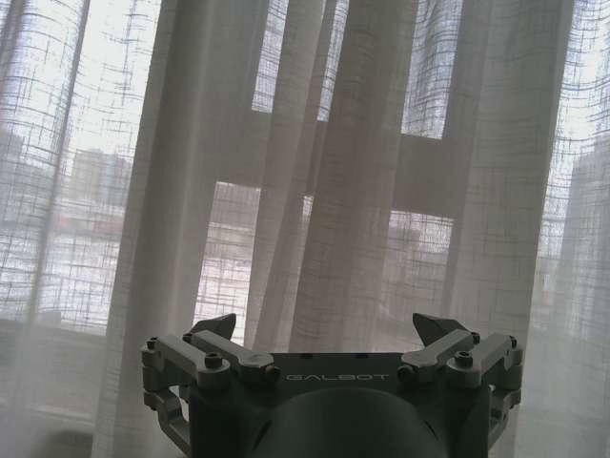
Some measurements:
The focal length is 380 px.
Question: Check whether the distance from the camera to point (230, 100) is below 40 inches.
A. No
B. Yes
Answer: B

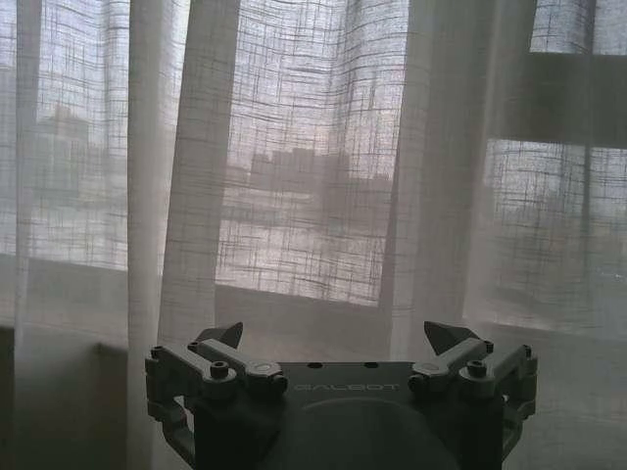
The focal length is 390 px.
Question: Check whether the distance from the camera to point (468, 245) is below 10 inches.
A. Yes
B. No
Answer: B

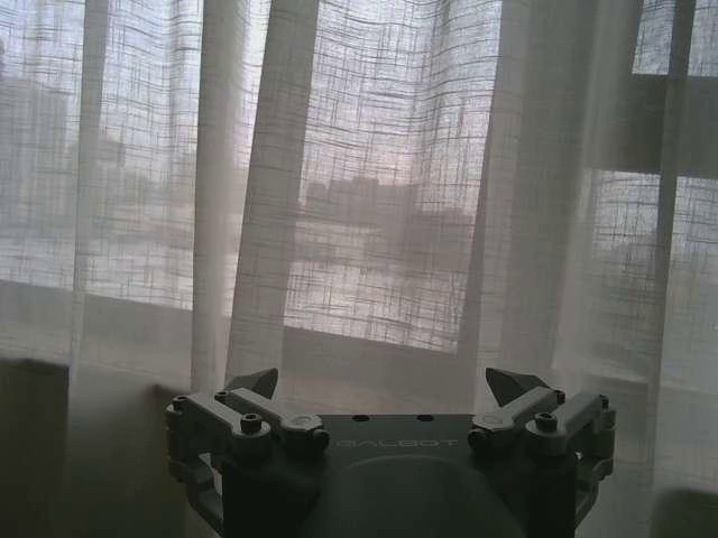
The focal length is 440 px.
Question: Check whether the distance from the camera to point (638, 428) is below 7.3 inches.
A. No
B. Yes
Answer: A

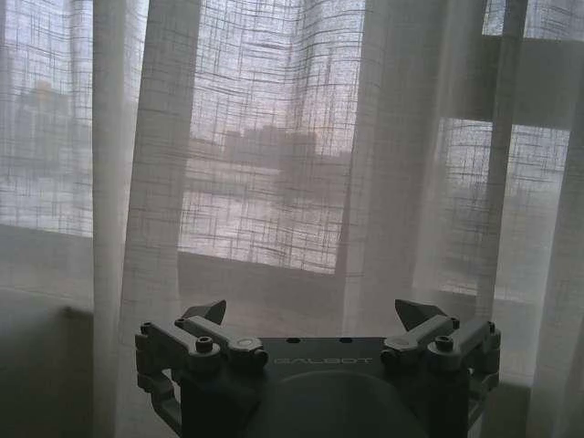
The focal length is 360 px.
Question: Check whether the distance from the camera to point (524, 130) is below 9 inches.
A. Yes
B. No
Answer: B

